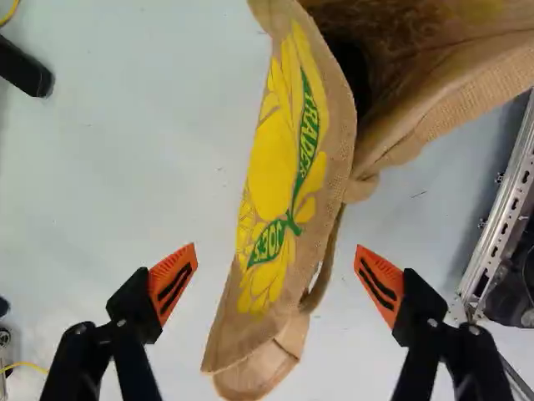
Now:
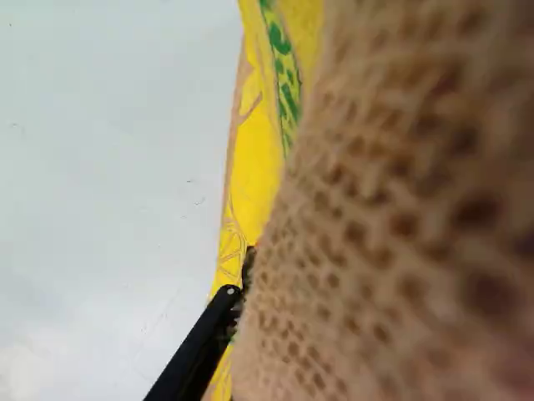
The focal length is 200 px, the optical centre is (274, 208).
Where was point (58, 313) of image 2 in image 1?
[108, 277]
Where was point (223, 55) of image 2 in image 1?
[249, 81]
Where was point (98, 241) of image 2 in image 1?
[148, 215]
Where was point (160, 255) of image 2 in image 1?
[195, 226]
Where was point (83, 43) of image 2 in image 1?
[149, 69]
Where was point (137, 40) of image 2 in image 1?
[189, 69]
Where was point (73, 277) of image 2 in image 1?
[124, 245]
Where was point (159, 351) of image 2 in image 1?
[188, 308]
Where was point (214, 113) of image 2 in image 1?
[241, 120]
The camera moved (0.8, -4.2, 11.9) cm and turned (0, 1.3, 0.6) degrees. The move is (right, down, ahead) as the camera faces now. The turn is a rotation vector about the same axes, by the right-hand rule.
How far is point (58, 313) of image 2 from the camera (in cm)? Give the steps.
Same point in image 1: (108, 277)
Lens distortion: too large to triangulate
Estimated depth ≈ 45.8 cm
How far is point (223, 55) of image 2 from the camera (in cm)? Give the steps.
Same point in image 1: (249, 81)
Lens distortion: small
With the camera's turn undone = (249, 81) rotated by (0, -1.3, -0.6) degrees = (243, 81)
Disparity in y = 81 − 55 = 26 px
Pixels from centre = 81 − 208 = -127 px
Depth = (focal length × move down − pixels from centre × move ahead) ÷ disparity = (200 × (-4.2) − (-127) × 11.9) ÷ 26 = (-840 − (-1511.3)) ÷ 26 = 671.3 ÷ 26 = 25.8 cm
